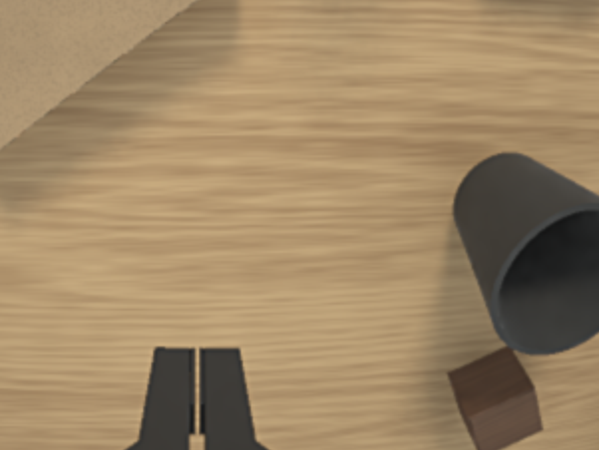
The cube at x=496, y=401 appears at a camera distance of 14 in.
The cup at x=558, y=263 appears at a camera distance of 12 in.
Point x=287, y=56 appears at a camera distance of 11 in.
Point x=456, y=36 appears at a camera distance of 11 in.
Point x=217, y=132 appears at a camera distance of 12 in.
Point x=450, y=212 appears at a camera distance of 13 in.
